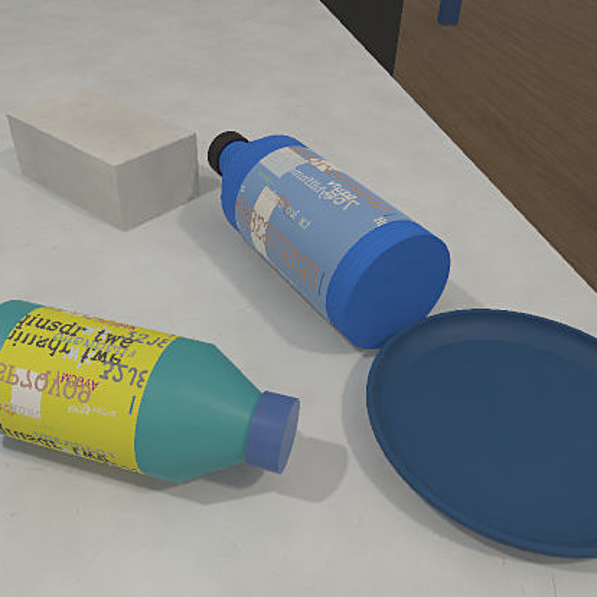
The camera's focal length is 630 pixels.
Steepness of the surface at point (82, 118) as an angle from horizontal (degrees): 0
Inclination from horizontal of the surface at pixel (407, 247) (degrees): 89
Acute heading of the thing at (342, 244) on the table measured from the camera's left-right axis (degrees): 57
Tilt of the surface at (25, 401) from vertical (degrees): 26
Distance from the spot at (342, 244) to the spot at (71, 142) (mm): 207
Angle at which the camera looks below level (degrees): 38
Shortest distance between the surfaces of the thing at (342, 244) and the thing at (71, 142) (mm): 11
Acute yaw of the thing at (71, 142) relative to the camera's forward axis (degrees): 53
